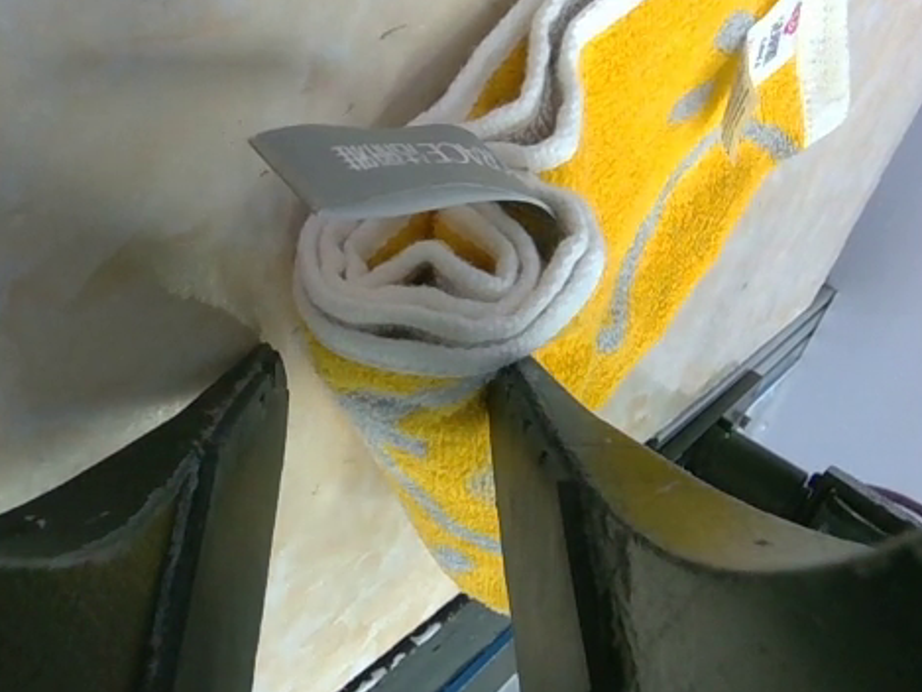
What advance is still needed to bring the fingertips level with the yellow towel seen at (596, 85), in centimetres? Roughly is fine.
Around 5 cm.
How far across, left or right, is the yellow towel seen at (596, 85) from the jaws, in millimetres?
Right 40 mm.
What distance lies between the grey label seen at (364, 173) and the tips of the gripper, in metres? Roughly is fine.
Around 0.04 m.
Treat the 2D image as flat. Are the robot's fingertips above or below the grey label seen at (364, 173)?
Below.
